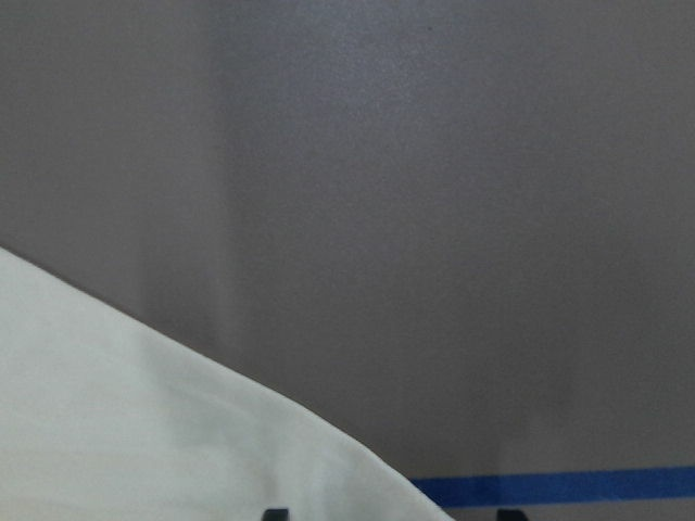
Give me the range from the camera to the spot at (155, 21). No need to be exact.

177 millimetres

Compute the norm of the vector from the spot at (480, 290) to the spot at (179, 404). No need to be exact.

108 millimetres

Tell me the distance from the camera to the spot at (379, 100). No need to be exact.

171 millimetres

